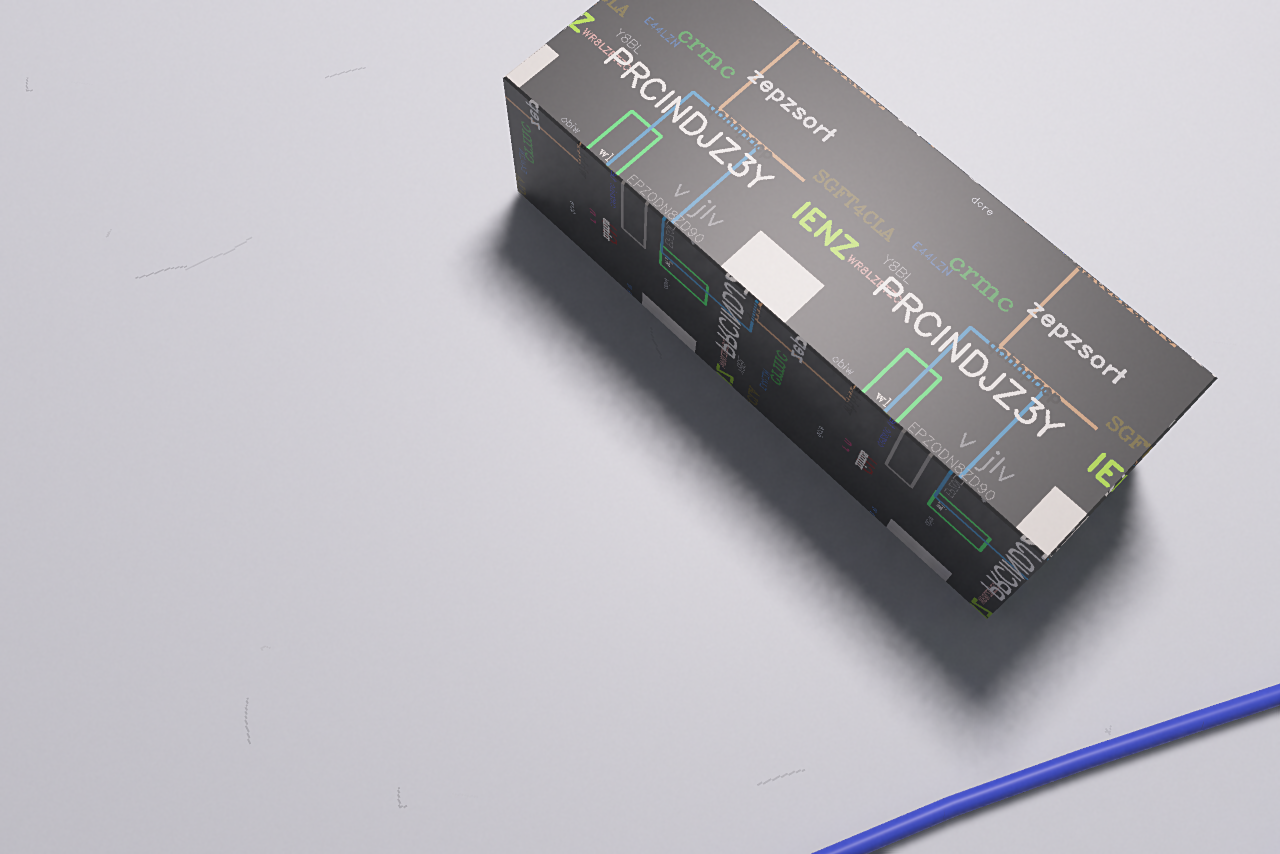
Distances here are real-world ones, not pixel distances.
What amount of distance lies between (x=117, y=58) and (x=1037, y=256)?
31.7cm

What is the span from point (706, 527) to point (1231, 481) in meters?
0.164

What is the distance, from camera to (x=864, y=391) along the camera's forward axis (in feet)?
1.229

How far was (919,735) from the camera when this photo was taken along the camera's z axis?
1.334 ft

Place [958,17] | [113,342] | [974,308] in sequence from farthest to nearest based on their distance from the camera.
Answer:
[958,17], [113,342], [974,308]

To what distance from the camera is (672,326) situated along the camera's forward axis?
0.447 metres

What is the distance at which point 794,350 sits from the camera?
38.8cm

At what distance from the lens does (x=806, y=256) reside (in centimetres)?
38.9

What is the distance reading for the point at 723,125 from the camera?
1.325 feet

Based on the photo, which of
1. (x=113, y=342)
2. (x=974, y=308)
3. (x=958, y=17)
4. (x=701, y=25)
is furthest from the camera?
(x=958, y=17)

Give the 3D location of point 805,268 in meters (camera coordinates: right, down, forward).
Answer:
(0.046, -0.044, 0.388)

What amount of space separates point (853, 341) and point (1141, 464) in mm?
119

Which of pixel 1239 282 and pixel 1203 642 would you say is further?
pixel 1239 282

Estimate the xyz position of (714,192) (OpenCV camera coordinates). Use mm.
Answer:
(21, -66, 396)

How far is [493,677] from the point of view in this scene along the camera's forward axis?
411 mm

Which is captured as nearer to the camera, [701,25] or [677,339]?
[701,25]

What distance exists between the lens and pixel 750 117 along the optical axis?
40.5 centimetres

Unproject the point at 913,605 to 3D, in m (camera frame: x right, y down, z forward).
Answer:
(0.082, 0.053, 0.421)

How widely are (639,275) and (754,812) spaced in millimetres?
165

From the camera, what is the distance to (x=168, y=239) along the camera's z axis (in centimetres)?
46.2

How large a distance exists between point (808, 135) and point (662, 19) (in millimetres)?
58

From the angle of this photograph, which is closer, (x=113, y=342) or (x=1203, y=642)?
(x=1203, y=642)

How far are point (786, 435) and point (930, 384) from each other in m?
0.072
